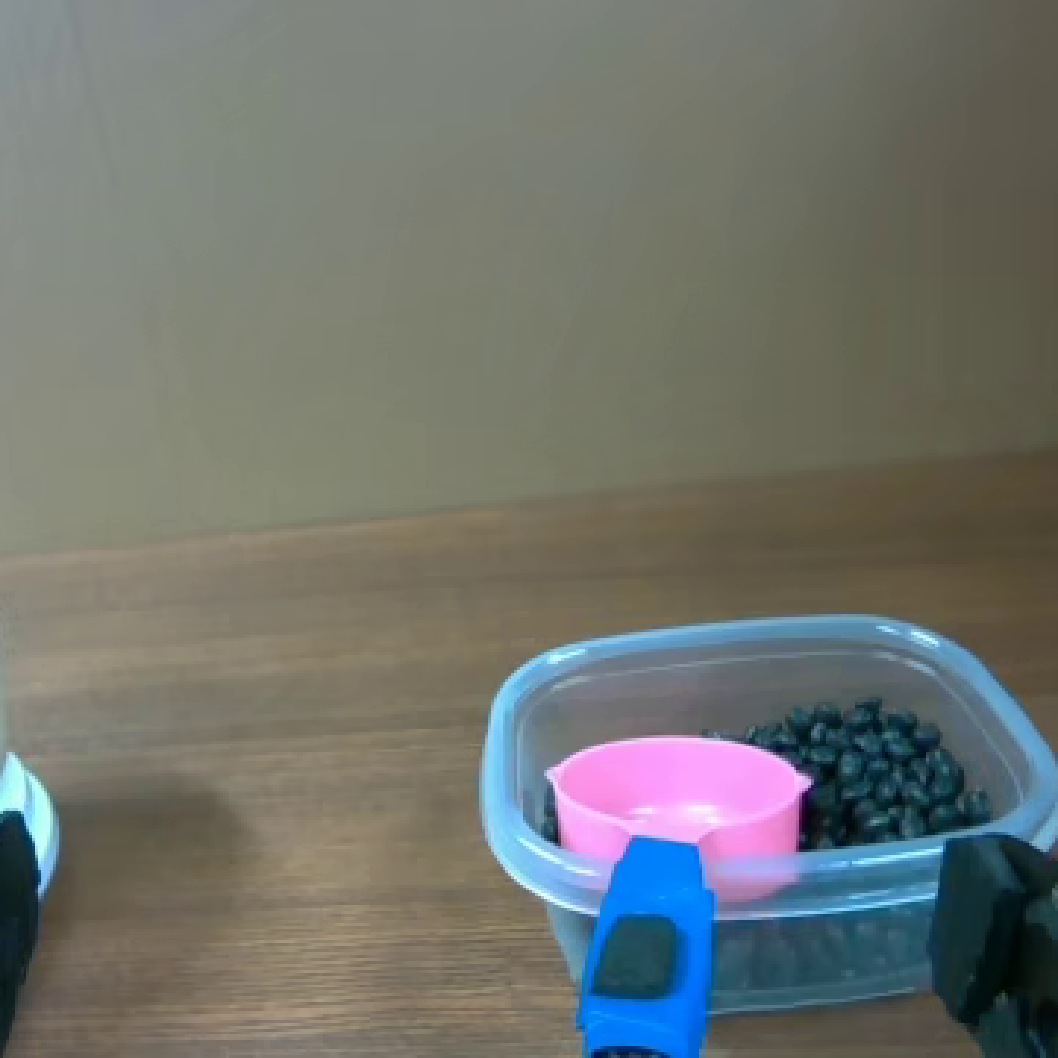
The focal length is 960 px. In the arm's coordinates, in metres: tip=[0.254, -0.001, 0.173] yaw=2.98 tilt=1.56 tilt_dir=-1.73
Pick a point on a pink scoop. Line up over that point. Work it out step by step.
Pink scoop: at (703, 792)
Where the gripper would land: below the image
Offset right in the image ≈ 0.050 m
Offset up in the image ≈ 0.173 m
Image right, in the arm's axes = (cos(yaw), sin(yaw)) = (cos(2.98), sin(2.98)) = (-0.987, 0.161)
Image up, in the arm's axes = (-sin(yaw), cos(yaw)) = (-0.161, -0.987)
Move = offset right × image right + offset up × image up = 0.050 × (-0.987, 0.161) + 0.173 × (-0.161, -0.987) = (-0.077, -0.163) m
New position = tip + move = (0.254, -0.001) + (-0.077, -0.163) = (0.177, -0.164) m
Distance to move = √((-0.077)² + (-0.163)²) = 0.180 m
Lined up before the move (within 0.02 m)? 0.180 ≥ 0.02, so no
